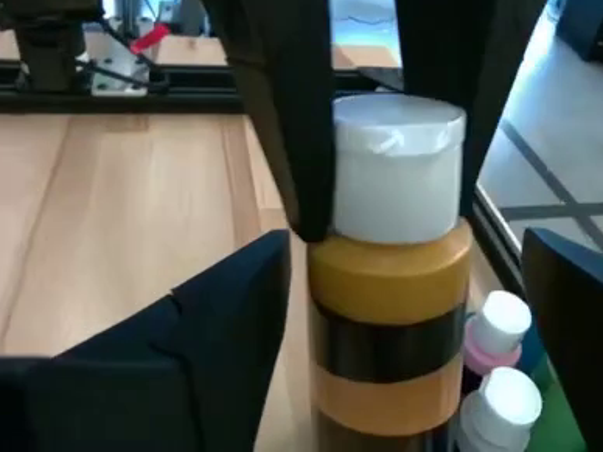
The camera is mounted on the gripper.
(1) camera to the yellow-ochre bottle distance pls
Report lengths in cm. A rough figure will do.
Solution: ~9 cm.
